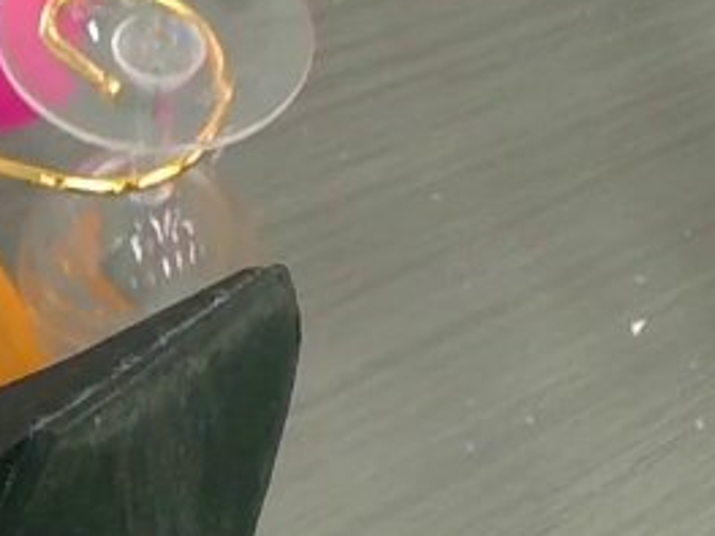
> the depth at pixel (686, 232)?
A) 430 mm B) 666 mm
B)
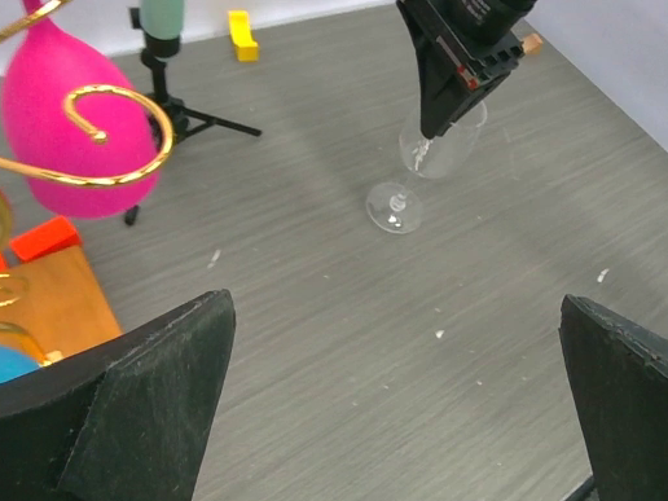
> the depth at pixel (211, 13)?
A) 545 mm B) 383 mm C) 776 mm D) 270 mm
C)
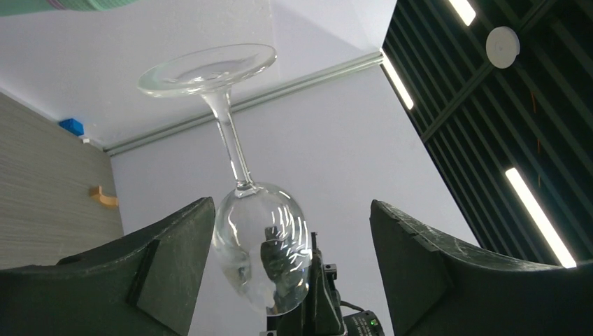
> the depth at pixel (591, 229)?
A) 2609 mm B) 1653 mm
B)
